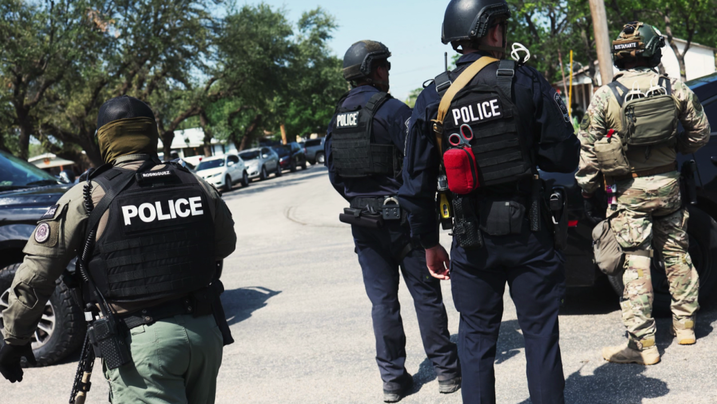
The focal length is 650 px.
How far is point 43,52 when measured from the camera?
20250mm

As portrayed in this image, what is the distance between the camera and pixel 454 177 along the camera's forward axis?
2.78m

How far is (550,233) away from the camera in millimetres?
2867

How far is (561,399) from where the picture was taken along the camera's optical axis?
2828 millimetres

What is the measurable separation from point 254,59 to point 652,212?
25.2 m

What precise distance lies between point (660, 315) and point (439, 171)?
2.79m

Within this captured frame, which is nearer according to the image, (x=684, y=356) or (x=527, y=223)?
(x=527, y=223)

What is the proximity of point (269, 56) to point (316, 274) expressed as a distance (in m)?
22.8

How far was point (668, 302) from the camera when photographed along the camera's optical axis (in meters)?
4.75

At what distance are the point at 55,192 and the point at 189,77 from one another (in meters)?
21.3

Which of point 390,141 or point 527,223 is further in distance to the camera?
point 390,141

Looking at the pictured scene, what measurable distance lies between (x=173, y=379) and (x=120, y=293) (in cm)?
39

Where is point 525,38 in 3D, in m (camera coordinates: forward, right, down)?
(37.41, 9.60, -9.34)

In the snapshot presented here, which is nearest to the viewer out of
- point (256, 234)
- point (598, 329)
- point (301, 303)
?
point (598, 329)

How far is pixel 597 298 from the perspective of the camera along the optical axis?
17.8ft

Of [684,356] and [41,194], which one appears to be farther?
[41,194]

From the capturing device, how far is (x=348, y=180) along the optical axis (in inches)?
163

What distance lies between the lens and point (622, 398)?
11.9ft

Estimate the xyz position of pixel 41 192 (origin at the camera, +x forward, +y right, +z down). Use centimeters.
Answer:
(549, -267, -8)

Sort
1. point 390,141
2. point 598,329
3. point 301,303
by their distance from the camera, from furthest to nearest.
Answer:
point 301,303 → point 598,329 → point 390,141

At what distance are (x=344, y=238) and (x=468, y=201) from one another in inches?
291

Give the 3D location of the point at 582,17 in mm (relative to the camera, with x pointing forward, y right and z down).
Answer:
(33156, 11384, -9361)

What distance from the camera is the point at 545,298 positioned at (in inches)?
110
